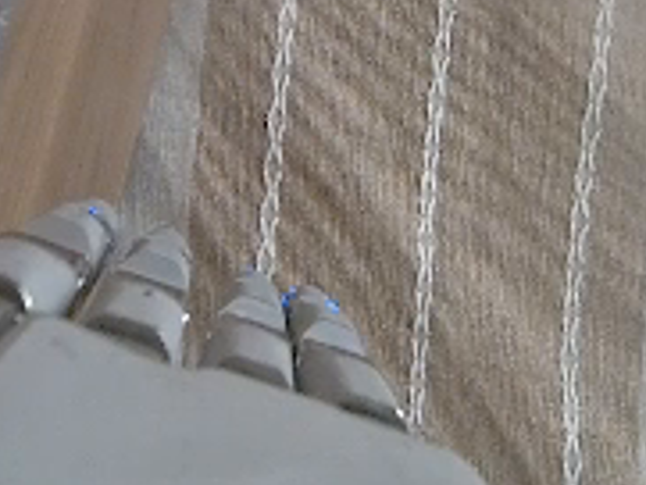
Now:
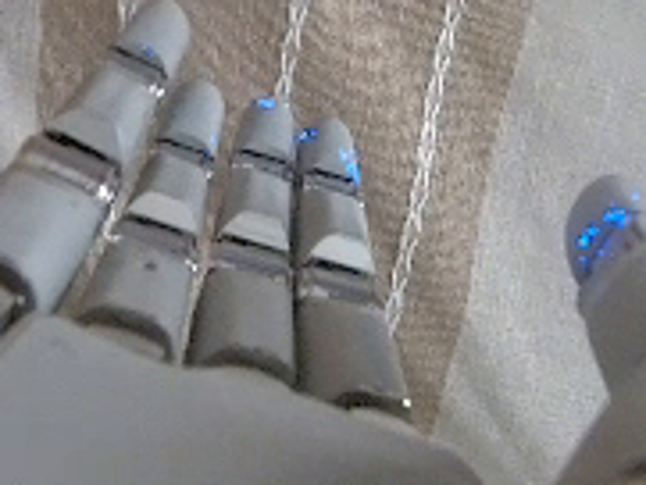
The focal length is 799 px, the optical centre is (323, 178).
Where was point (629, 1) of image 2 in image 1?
out of view
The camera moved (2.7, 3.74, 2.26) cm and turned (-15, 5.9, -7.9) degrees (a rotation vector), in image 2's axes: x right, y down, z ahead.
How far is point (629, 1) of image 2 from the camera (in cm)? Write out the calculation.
Match in image 1: out of view, so can't triangulate
Depth by eye ≈ 53.7 cm
